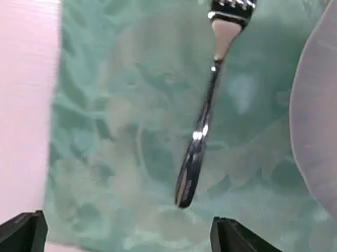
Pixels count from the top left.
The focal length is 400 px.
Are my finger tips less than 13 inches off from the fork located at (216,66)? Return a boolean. true
